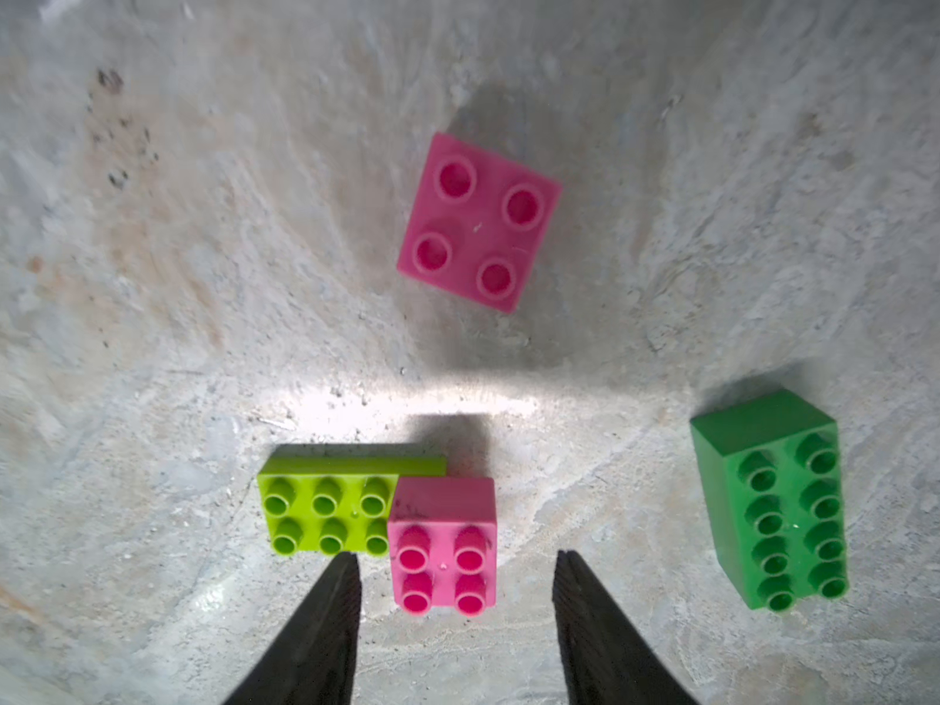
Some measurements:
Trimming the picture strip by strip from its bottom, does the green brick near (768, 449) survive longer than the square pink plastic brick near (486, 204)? No
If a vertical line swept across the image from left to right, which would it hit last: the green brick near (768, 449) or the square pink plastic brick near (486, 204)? The green brick
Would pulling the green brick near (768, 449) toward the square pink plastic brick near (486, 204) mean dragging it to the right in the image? No
